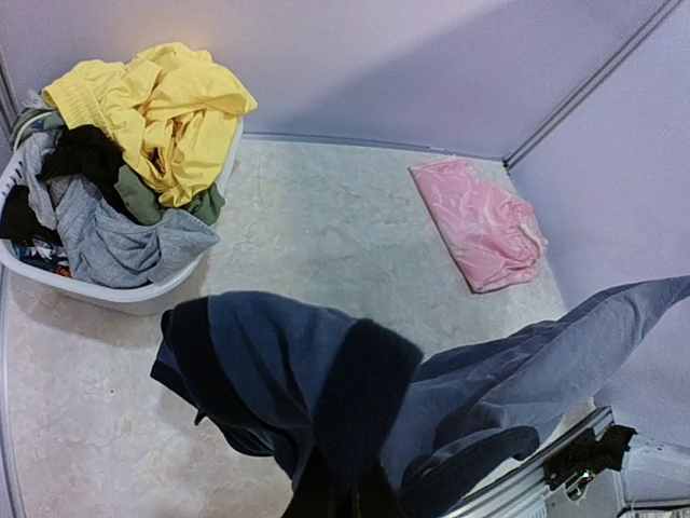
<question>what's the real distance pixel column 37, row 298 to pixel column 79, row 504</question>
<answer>0.288 m</answer>
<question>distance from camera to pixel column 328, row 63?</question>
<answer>0.567 m</answer>
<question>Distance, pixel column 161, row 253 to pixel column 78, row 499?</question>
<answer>0.350 m</answer>
